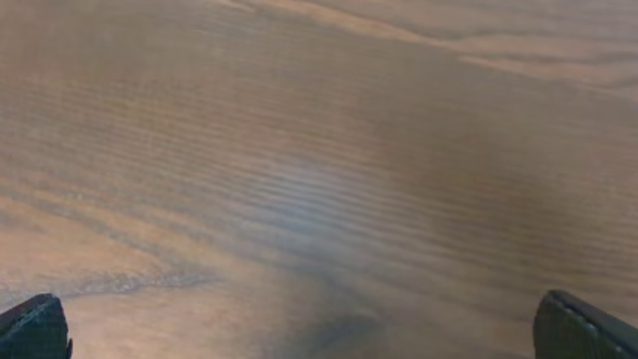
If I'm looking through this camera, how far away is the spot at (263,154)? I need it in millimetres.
about 267 mm
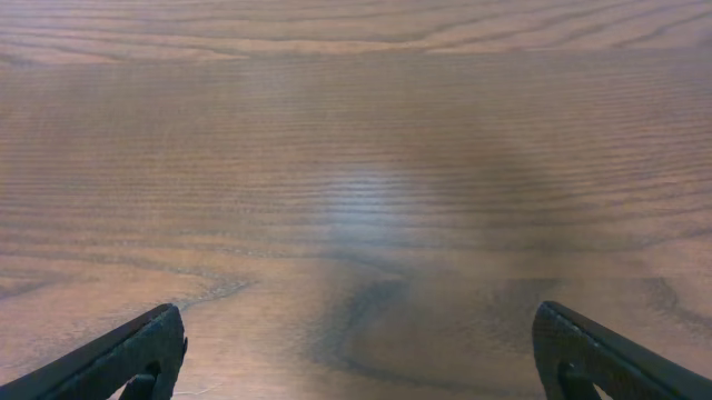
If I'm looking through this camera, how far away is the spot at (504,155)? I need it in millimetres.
about 229 mm
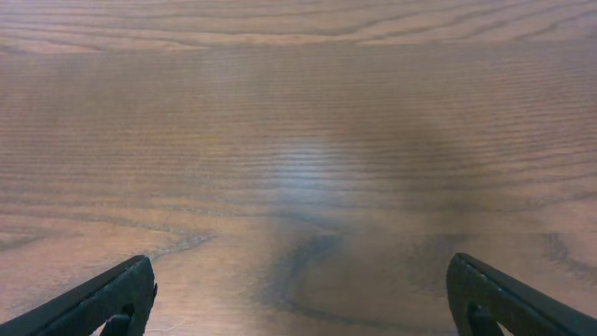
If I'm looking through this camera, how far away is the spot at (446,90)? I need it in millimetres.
about 249 mm
